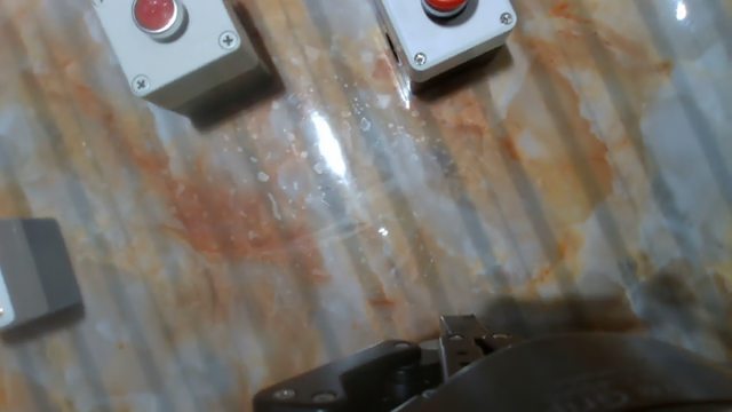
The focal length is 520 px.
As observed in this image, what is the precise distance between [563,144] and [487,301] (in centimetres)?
13.0

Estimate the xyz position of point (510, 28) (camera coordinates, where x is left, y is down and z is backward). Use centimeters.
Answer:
(-8.6, -11.3, -32.4)

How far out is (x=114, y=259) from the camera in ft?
1.323

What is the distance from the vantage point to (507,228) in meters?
0.389

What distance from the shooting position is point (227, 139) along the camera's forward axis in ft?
1.314

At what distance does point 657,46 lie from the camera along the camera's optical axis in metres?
0.386

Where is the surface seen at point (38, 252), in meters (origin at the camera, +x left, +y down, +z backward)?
(0.240, 0.032, -0.372)

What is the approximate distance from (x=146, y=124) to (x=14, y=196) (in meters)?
0.120

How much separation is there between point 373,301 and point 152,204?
187 mm

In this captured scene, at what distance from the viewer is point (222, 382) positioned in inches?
15.68

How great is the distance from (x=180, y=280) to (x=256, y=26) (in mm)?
205

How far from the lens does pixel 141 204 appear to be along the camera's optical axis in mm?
403

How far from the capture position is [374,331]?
0.393 meters

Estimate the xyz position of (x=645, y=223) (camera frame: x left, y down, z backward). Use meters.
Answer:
(-0.202, 0.011, -0.385)

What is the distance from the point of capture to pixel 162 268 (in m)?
0.401

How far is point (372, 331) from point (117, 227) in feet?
0.700

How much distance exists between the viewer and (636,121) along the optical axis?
1.268ft

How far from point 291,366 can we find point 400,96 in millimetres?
223
